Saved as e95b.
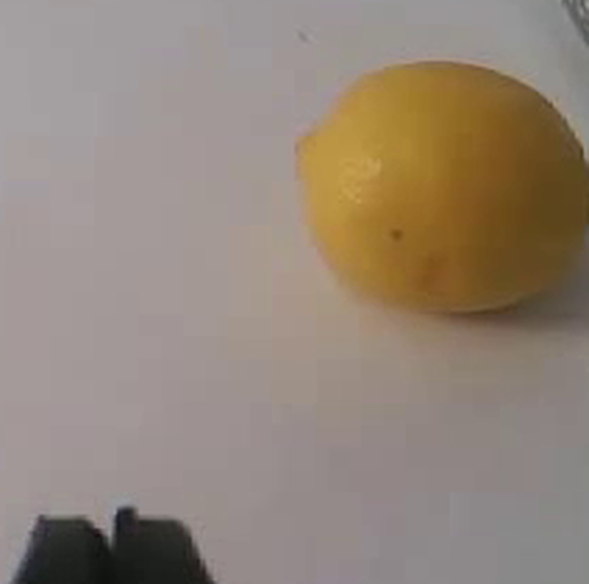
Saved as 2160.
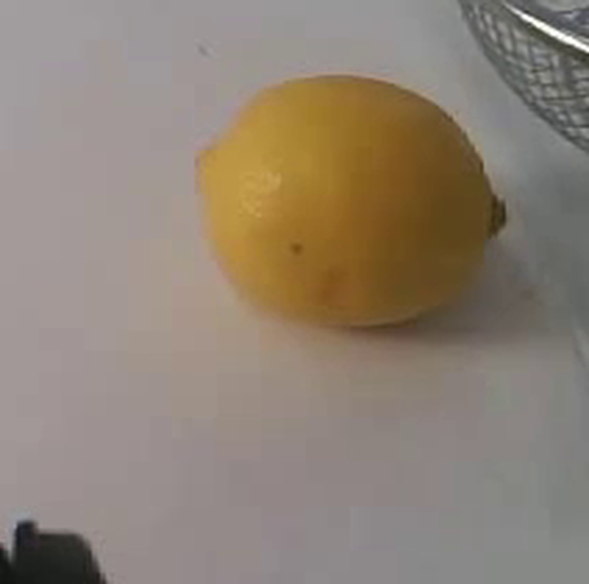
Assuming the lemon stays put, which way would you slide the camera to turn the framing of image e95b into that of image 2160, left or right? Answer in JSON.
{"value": "right"}
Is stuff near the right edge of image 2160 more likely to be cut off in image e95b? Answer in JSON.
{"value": "yes"}
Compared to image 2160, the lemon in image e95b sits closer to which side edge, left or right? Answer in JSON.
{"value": "right"}
